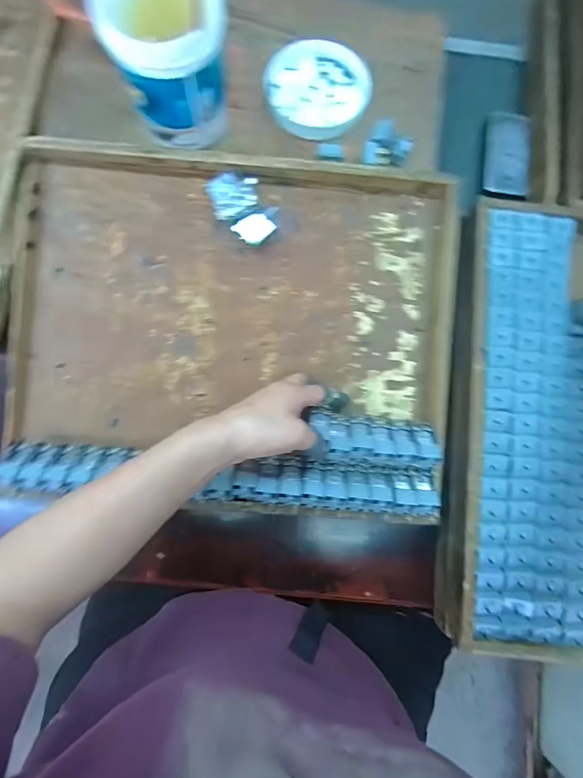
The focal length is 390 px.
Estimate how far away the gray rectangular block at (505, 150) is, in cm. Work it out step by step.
Edge pixels: (510, 113), (503, 197)
Real size ~ 11.4 cm
Apparent size = sqrt((510 - 503)**2 + (197 - 113)**2) = 84 px
Depth = focal length * real size / apparent size = 390 * 11.4 / 84 = 52.9 cm
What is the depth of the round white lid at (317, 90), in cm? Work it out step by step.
Edge pixels: (262, 88), (373, 88)
Real size ~ 13.9 cm
Apparent size = 373 - 262 = 111 px
Depth = focal length * real size / apparent size = 390 * 13.9 / 111 = 48.8 cm
